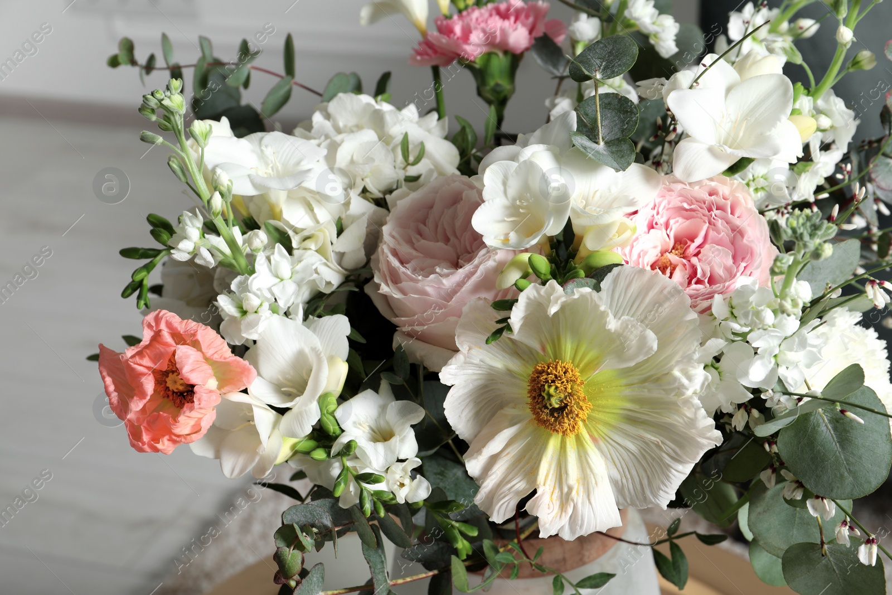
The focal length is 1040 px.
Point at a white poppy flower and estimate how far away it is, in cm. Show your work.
Location: (582, 402)
Opposite edges: (472, 474), (697, 325)
Apparent size = √((697 - 472)² + (474 - 325)²) = 270 px
Actual size ≈ 9.9 cm
Depth = focal length × actual size / apparent size = 1040 × 9.9 / 270 = 38.1 cm
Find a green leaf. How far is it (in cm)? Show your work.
Location: (783, 521)
Opposite edges: (749, 514), (838, 523)
Apparent size = √((838 - 749)² + (523 - 514)²) = 89 px
Actual size ≈ 3.6 cm
Depth = focal length × actual size / apparent size = 1040 × 3.6 / 89 = 42.1 cm
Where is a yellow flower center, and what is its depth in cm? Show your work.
Location: (557, 398)
Opposite edges: (545, 362), (571, 435)
Apparent size = √((571 - 545)² + (435 - 362)²) = 77 px
Actual size ≈ 2.9 cm
Depth = focal length × actual size / apparent size = 1040 × 2.9 / 77 = 39.2 cm
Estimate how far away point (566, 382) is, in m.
0.382
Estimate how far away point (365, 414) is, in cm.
40.3
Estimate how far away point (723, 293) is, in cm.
38.3
